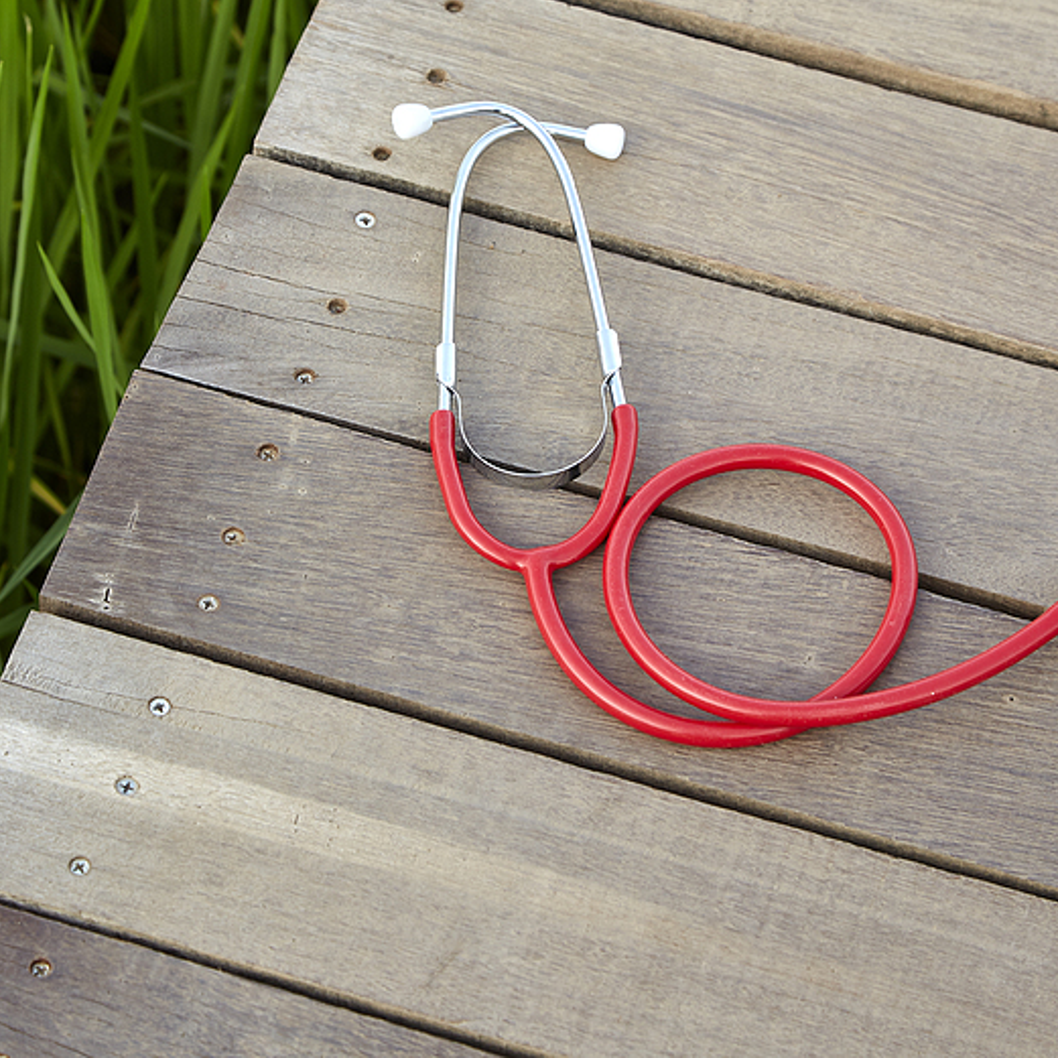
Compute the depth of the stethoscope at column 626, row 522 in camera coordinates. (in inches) 35.2 inches
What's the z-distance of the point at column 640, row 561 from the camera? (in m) 0.907 meters
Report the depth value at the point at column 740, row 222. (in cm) 98.8 centimeters
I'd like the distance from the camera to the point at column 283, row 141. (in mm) 1001 millimeters
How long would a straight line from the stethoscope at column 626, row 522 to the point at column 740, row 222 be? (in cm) 16.7 centimeters
